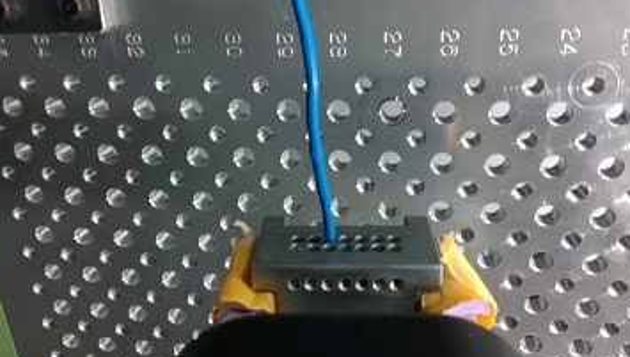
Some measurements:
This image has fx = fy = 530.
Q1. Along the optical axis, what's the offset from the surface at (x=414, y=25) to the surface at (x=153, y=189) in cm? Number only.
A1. 4.6

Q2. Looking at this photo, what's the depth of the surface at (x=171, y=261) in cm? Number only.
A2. 24.6

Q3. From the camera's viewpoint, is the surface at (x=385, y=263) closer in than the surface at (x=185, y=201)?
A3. yes

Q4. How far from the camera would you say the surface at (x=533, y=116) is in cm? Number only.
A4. 19.1

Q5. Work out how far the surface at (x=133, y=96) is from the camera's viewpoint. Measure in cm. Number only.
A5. 22.0

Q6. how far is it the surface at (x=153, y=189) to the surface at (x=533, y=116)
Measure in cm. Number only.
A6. 15.7

